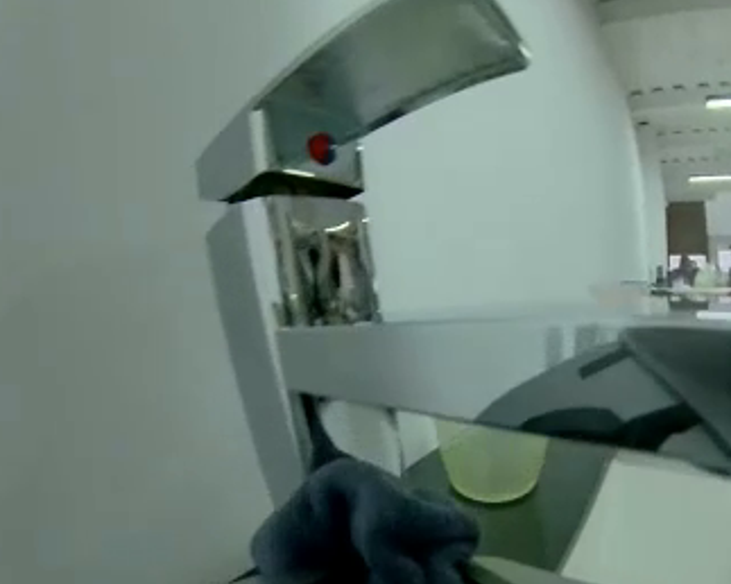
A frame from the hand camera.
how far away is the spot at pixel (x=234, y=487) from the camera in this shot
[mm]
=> 141
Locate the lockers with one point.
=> no lockers in this image
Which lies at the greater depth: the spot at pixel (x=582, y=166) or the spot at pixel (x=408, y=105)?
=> spot at pixel (x=582, y=166)
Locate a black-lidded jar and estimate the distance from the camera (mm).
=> black-lidded jar not visible
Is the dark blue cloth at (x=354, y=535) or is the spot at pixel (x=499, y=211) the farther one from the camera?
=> spot at pixel (x=499, y=211)
